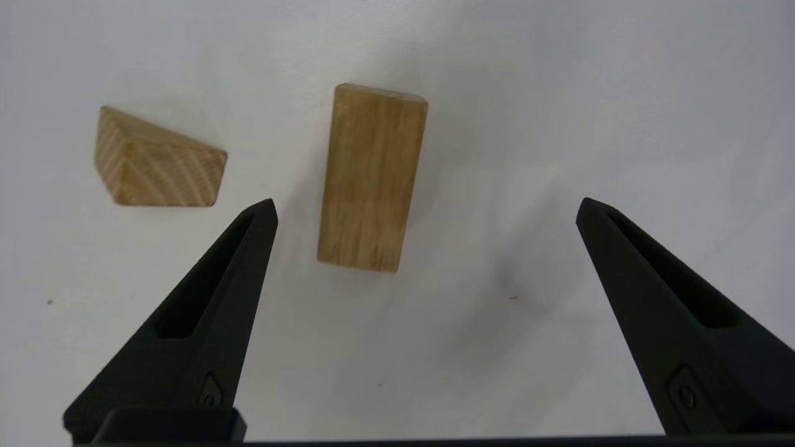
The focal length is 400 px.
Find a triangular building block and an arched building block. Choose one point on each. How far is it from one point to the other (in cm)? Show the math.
Triangular building block: at (155, 158), depth: about 13.8 cm
Arched building block: at (372, 177), depth: about 13.0 cm
Difference in the image plane: about 7.6 cm
Depth difference = 13.8 - 13.0 = 0.8 cm
Distance = sqrt(difference in the image plane^2 + depth difference^2) = sqrt(7.6^2 + 0.8^2) = 7.6 cm
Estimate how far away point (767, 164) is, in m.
0.159
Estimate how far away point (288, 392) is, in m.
0.201
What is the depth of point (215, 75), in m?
0.145
